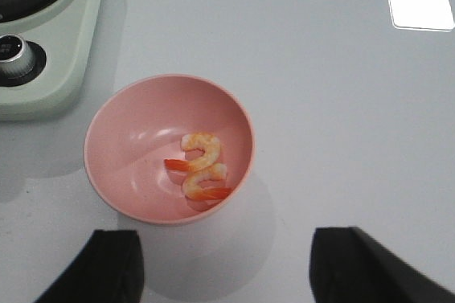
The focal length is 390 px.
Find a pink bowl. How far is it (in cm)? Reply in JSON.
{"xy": [137, 130], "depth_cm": 36.0}
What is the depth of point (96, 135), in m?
0.324
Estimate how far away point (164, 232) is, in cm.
34.3
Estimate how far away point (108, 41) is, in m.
0.443
